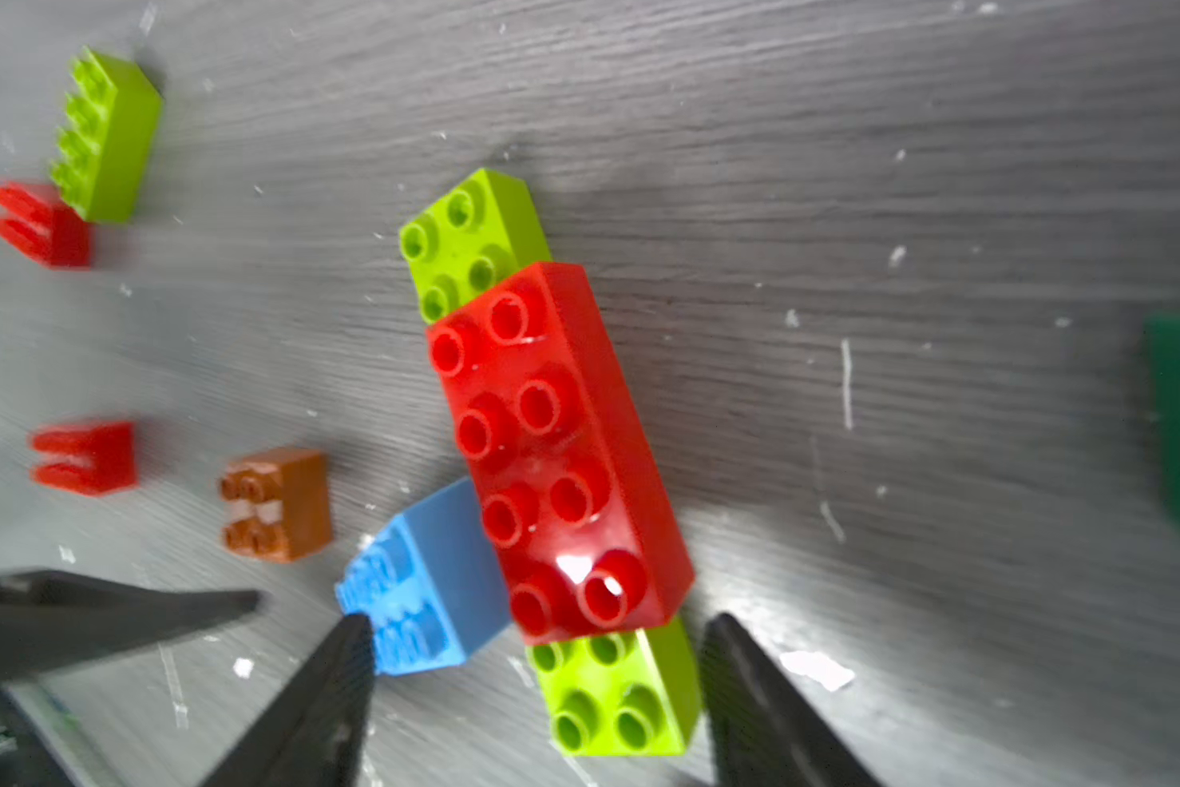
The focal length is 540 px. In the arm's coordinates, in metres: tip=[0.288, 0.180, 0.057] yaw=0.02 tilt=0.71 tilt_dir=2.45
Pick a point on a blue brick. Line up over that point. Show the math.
Blue brick: at (423, 582)
Spot straight below the gripper: (566, 623)
Error right in the picture: about -0.033 m
Error up in the picture: about 0.001 m
Picture right, in the arm's axes = (cos(yaw), sin(yaw)) = (cos(0.02), sin(0.02)) = (1.000, 0.020)
Picture up, in the arm's axes = (-sin(yaw), cos(yaw)) = (-0.020, 1.000)
Move = error right * picture right + error up * picture up = -0.033 * (1.000, 0.020) + 0.001 * (-0.020, 1.000) = (-0.033, 0.000) m
New position = tip + move = (0.288, 0.180) + (-0.033, 0.000) = (0.255, 0.180) m
Length of the move = sqrt((-0.033)^2 + 0.000^2) = 0.033 m
Lined up before the move (within 0.02 m)? 0.033 >= 0.02, so no
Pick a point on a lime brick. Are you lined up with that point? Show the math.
Lime brick: at (619, 681)
Spot straight below the gripper: (566, 623)
Error right in the picture: about 0.004 m
Error up in the picture: about -0.016 m
Picture right, in the arm's axes = (cos(yaw), sin(yaw)) = (cos(0.02), sin(0.02)) = (1.000, 0.020)
Picture up, in the arm's axes = (-sin(yaw), cos(yaw)) = (-0.020, 1.000)
Move = error right * picture right + error up * picture up = 0.004 * (1.000, 0.020) + (-0.016) * (-0.020, 1.000) = (0.004, -0.016) m
New position = tip + move = (0.288, 0.180) + (0.004, -0.016) = (0.292, 0.164) m
Length of the move = sqrt(0.004^2 + (-0.016)^2) = 0.016 m
Lined up (within 0.02 m)? 0.016 < 0.02, so yes
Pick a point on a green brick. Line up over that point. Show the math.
Green brick: at (476, 236)
Spot straight below the gripper: (566, 623)
Error right in the picture: about -0.036 m
Error up in the picture: about 0.071 m
Picture right, in the arm's axes = (cos(yaw), sin(yaw)) = (cos(0.02), sin(0.02)) = (1.000, 0.020)
Picture up, in the arm's axes = (-sin(yaw), cos(yaw)) = (-0.020, 1.000)
Move = error right * picture right + error up * picture up = -0.036 * (1.000, 0.020) + 0.071 * (-0.020, 1.000) = (-0.037, 0.070) m
New position = tip + move = (0.288, 0.180) + (-0.037, 0.070) = (0.251, 0.250) m
Length of the move = sqrt((-0.037)^2 + 0.070^2) = 0.079 m
Lined up before the move (within 0.02 m)? 0.079 >= 0.02, so no
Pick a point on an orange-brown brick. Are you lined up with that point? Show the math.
Orange-brown brick: at (274, 485)
Spot straight below the gripper: (566, 623)
Error right in the picture: about -0.126 m
Error up in the picture: about 0.000 m
Picture right, in the arm's axes = (cos(yaw), sin(yaw)) = (cos(0.02), sin(0.02)) = (1.000, 0.020)
Picture up, in the arm's axes = (-sin(yaw), cos(yaw)) = (-0.020, 1.000)
Move = error right * picture right + error up * picture up = -0.126 * (1.000, 0.020) + 0.000 * (-0.020, 1.000) = (-0.126, -0.003) m
New position = tip + move = (0.288, 0.180) + (-0.126, -0.003) = (0.162, 0.177) m
Length of the move = sqrt((-0.126)^2 + (-0.003)^2) = 0.126 m
Lined up (within 0.02 m)? 0.126 >= 0.02, so no
